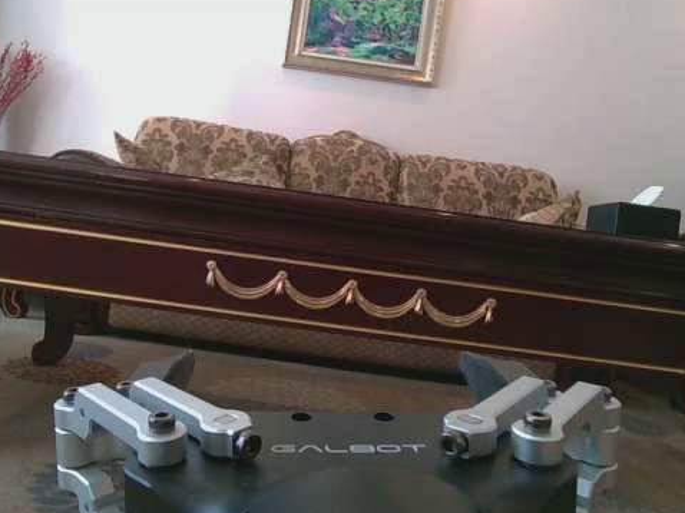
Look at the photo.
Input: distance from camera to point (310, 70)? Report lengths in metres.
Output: about 2.94 m
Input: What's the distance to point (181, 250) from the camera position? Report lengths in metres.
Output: about 0.86 m
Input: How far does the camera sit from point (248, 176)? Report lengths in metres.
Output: about 2.46 m
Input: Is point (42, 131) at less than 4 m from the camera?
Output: yes
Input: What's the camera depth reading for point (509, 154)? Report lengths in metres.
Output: about 3.03 m
